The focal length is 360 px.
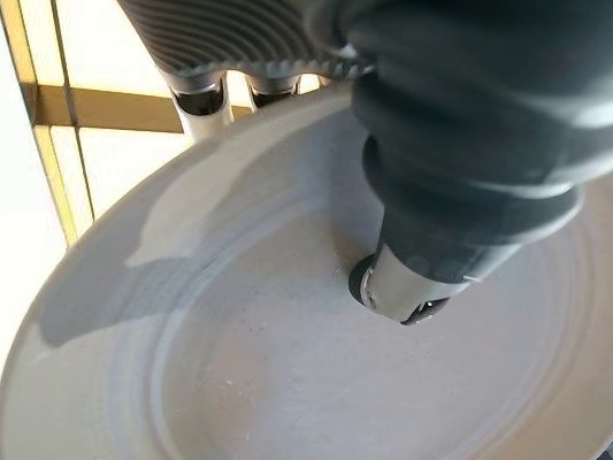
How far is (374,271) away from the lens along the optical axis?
105 millimetres

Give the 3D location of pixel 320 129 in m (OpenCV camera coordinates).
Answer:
(0.003, -0.025, 0.092)

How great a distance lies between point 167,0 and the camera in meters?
0.077

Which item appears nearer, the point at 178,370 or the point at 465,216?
the point at 465,216

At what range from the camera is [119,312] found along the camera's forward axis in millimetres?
101

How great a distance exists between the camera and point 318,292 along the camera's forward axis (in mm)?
122

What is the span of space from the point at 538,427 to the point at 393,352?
9.1cm

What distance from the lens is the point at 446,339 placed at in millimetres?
145

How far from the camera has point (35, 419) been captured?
0.101m

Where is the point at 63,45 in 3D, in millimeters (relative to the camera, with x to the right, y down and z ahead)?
(-452, -343, 709)

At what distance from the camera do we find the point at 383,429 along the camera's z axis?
6.15 inches

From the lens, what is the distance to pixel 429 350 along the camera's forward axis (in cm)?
14.5

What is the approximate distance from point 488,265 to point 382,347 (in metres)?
0.072

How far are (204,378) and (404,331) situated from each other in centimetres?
7.6

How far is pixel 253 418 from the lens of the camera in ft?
0.449

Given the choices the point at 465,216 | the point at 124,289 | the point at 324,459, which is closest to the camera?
the point at 465,216

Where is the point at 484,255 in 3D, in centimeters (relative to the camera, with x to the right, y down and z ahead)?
(3.8, 0.6, 7.6)

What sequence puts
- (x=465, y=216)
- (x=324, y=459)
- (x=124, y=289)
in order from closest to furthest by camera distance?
(x=465, y=216) → (x=124, y=289) → (x=324, y=459)

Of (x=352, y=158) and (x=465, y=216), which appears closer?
(x=465, y=216)

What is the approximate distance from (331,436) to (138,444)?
0.075 meters

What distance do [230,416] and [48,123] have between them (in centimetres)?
85.4

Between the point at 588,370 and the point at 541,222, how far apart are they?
0.137 m

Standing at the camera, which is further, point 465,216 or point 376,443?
point 376,443
